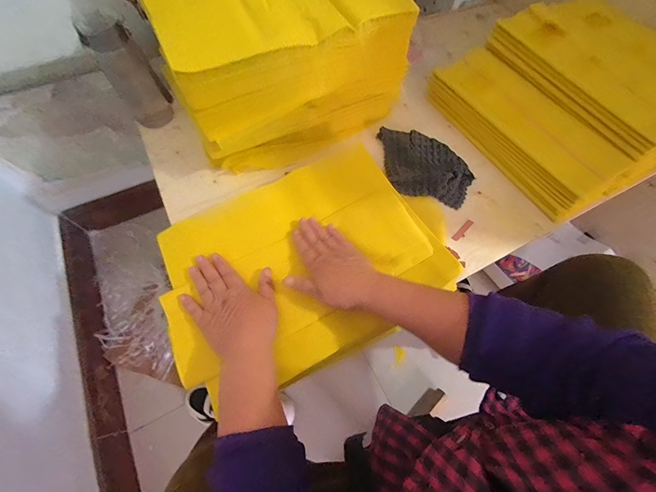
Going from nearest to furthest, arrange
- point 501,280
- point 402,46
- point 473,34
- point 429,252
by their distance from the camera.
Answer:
point 429,252, point 402,46, point 473,34, point 501,280

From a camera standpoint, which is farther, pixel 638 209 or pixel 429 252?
pixel 638 209

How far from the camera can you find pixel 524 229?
0.507 m

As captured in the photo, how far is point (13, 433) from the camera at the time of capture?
467 millimetres

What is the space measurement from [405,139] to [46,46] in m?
0.675

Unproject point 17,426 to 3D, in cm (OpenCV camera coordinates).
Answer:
(-50.5, 29.4, 47.6)

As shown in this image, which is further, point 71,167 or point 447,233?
point 71,167

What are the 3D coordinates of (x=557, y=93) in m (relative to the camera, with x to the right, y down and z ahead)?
(0.412, -0.274, 0.527)

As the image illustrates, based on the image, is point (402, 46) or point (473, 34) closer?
point (402, 46)

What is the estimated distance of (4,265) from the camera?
58.9 centimetres

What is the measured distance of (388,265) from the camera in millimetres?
409

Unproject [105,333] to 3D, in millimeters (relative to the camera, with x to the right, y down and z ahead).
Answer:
(-584, 229, 768)

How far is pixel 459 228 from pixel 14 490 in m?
0.802

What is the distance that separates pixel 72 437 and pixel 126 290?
1.238 feet

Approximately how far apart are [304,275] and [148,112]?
1.521 ft

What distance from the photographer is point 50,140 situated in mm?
680

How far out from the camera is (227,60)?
1.195ft

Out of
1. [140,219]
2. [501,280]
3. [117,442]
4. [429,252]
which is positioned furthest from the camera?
[140,219]

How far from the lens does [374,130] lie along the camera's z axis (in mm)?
591

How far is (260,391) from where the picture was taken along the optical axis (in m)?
0.292

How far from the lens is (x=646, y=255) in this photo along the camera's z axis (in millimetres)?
757

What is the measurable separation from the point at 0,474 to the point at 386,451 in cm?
56.3

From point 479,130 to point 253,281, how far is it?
0.500m
